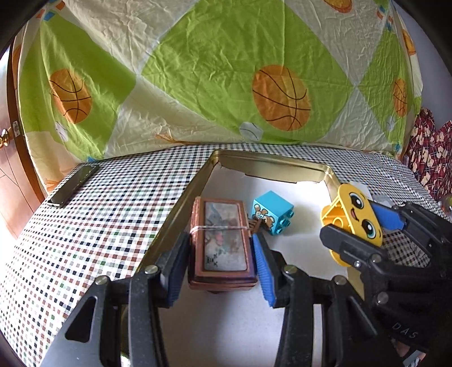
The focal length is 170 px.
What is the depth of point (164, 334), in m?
0.101
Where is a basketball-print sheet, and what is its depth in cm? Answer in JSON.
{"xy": [110, 78], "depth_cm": 26.3}
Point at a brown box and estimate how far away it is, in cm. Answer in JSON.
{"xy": [222, 264], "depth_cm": 9.8}
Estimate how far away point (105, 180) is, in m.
0.307
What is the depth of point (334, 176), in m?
0.219
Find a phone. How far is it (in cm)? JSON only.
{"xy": [77, 182], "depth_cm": 29.1}
